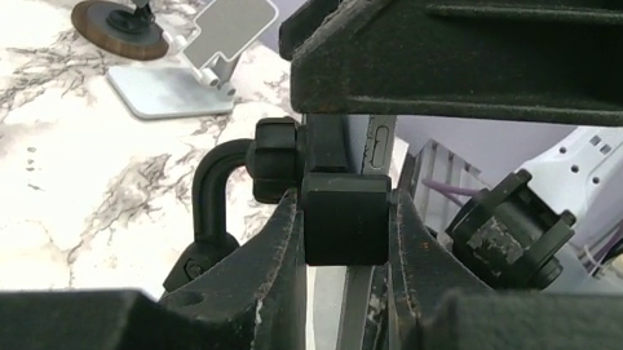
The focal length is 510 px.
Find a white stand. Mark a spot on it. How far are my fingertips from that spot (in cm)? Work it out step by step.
Where the fingertips would meet: pixel (352, 202), depth ≈ 14.9 cm
White stand: pixel (217, 44), depth ≈ 47.1 cm
Ahead = object depth - fingertip depth = 47.1 - 14.9 = 32.2 cm
Right of the fingertips ≈ -14.0 cm
Down from the fingertips ≈ -10.6 cm
Distance = √(ahead² + right² + down²) = √(32.2² + (-14.0)² + (-10.6)²) = 36.7 cm
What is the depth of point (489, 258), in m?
0.40
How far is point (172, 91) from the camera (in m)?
0.49
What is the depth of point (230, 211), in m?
0.42
